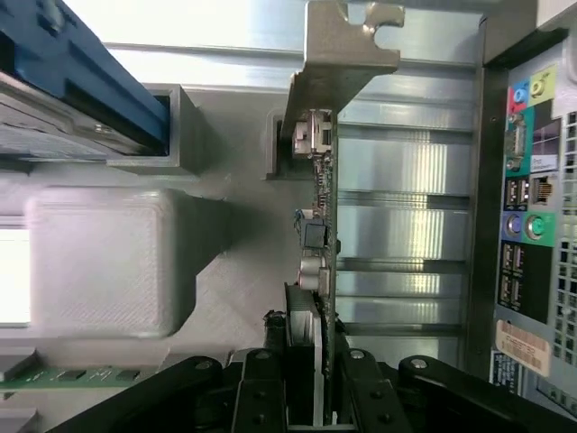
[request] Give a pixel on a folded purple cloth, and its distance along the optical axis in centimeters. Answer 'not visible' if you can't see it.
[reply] not visible
